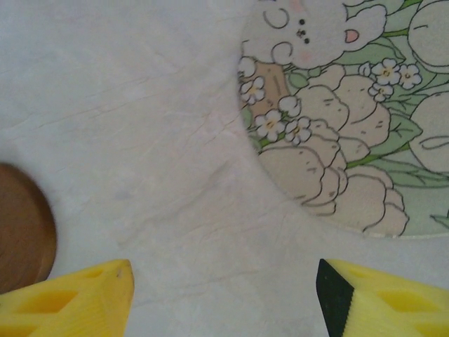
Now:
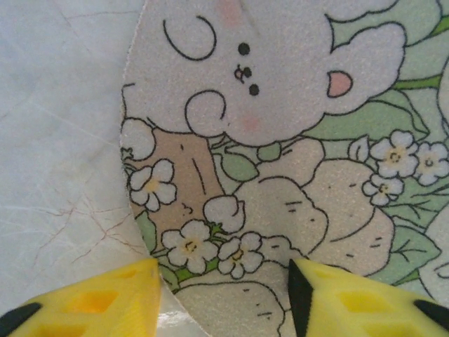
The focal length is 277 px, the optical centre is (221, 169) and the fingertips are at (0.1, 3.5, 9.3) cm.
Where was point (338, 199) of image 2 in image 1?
[354, 98]
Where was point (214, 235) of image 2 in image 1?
[283, 118]
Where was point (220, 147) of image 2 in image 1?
[289, 70]
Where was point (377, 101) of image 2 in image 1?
[373, 43]
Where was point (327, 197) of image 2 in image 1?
[348, 96]
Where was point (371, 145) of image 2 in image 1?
[371, 67]
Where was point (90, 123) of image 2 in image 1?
[223, 68]
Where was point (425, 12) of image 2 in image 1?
out of view
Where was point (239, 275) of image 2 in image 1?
[297, 142]
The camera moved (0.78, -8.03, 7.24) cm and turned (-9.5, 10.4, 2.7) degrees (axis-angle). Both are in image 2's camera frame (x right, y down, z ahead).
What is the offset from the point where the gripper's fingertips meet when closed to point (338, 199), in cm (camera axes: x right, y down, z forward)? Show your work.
In image 1: (354, 98)
Lens distortion: small
With the camera's turn undone = (354, 98) rotated by (9.5, -10.4, -2.7) degrees = (298, 48)
Disparity in y = 48 - 199 = -151 px
Pixels from centre = 48 - 169 = -121 px
Depth = (focal length * move down - pixels from centre * move ahead) / disparity = (277 * (-8.03) - (-121) * 7.24) / (-151) = (-2224.31 - (-876.04)) / (-151) = -1348.27 / (-151) = 8.9 cm
Right of the camera = (x - centre x) * depth / focal length = (338 - 221) * 8.9 / 277 = 3.8 cm
Down from the camera = (y - centre y) * depth / focal length = (199 - 169) * 8.9 / 277 = 1.0 cm
Offset = (right, down, depth) - fingertips = (3.8, 1.0, 8.9) - (0.1, 3.5, 9.3) = (3.7, -2.5, -0.4) cm
Between the fingers? no
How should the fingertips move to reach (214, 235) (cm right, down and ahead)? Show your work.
In image 1: (283, 118)
Lens distortion: small
With the camera's turn undone = (283, 118) rotated by (9.5, -10.4, -2.7) degrees = (230, 68)
Disparity in y = 68 - 235 = -167 px
Pixels from centre = 68 - 169 = -101 px
Depth = (focal length * move down - pixels from centre * move ahead) / disparity = (277 * (-8.03) - (-101) * 7.24) / (-167) = (-2224.31 - (-731.24)) / (-167) = -1493.07 / (-167) = 8.9 cm
Right of the camera = (x - centre x) * depth / focal length = (214 - 221) * 8.9 / 277 = -0.2 cm
Down from the camera = (y - centre y) * depth / focal length = (235 - 169) * 8.9 / 277 = 2.1 cm
Offset = (right, down, depth) - fingertips = (-0.2, 2.1, 8.9) - (0.1, 3.5, 9.3) = (-0.3, -1.4, -0.4) cm
Between the fingers? maybe
